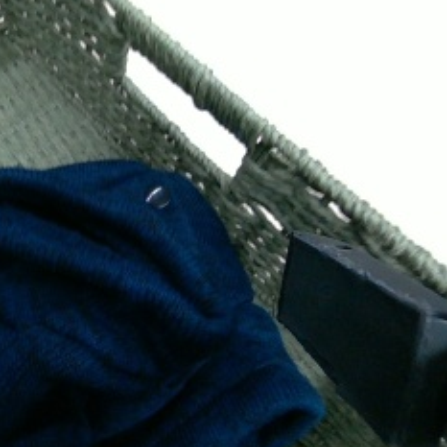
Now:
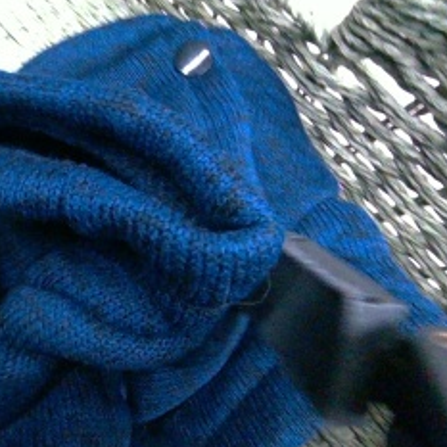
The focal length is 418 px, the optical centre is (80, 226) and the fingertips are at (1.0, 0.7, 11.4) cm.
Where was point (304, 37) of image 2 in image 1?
[215, 183]
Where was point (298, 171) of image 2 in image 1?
[226, 279]
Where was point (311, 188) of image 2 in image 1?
[235, 292]
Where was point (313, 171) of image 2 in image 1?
[236, 281]
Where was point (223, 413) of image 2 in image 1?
[154, 439]
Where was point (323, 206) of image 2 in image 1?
[242, 305]
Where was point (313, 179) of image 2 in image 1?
[236, 286]
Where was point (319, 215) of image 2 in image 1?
[239, 311]
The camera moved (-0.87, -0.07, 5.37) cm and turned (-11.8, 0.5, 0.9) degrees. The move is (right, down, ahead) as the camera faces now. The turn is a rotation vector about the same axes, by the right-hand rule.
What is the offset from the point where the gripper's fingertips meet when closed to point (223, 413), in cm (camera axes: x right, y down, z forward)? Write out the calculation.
Same point in image 1: (154, 439)
Lens distortion: small
Without the rotation = (154, 439) rotated by (11.8, -0.5, -0.9) degrees = (147, 338)
Disparity in x = 147 - 223 = -76 px
Pixels from centre = 147 - 80 = 67 px
Depth = (focal length · move right - pixels from centre · move ahead) / disparity = (418 · (-0.87) - 67 · 5.37) / (-76) = (-363.66 - 359.79) / (-76) = -723.45 / (-76) = 9.5 cm
Right of the camera = (x - centre x) · depth / focal length = (223 - 80) · 9.5 / 418 = 3.2 cm
Down from the camera = (y - centre y) · depth / focal length = (413 - 226) · 9.5 / 418 = 4.2 cm
From the fingertips = (right, down, depth) - fingertips = (3.2, 4.2, 9.5) - (1.0, 0.7, 11.4) = (2.2, 3.5, -1.9) cm
Between the fingers? no
